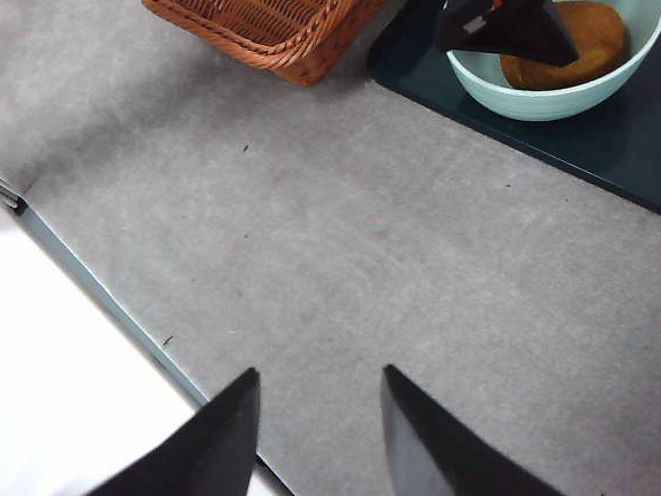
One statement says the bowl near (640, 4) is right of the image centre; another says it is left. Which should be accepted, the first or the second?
The first
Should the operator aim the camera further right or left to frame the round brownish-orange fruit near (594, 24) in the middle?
Right
